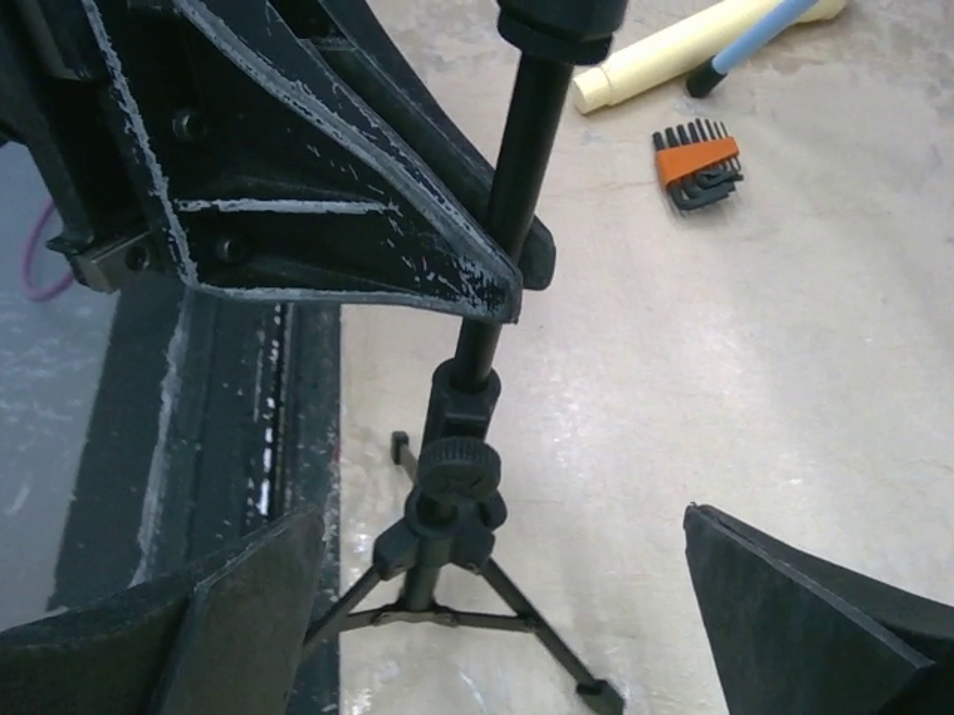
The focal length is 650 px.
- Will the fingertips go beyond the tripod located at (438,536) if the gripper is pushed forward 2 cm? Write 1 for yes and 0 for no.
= 0
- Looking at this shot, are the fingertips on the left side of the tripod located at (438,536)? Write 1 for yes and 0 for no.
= 0
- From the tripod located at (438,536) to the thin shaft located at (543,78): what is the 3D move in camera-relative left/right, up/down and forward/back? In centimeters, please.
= right by 2.9, up by 10.6, back by 9.5
